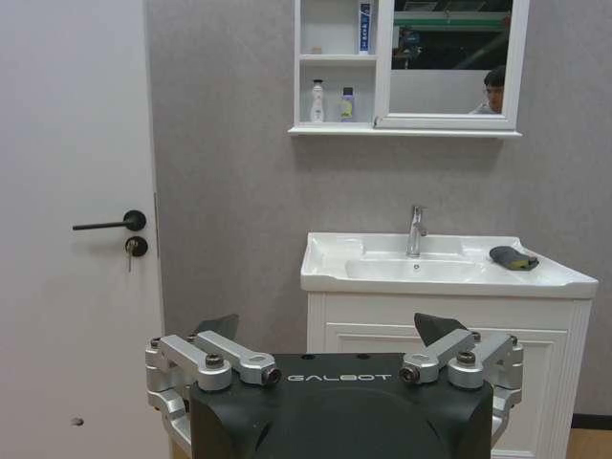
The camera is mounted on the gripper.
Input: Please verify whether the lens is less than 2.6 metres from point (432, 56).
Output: yes
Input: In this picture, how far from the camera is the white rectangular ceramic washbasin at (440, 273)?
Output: approximately 1.36 metres
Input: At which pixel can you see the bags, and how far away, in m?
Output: not found
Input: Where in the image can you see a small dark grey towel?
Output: (513, 256)
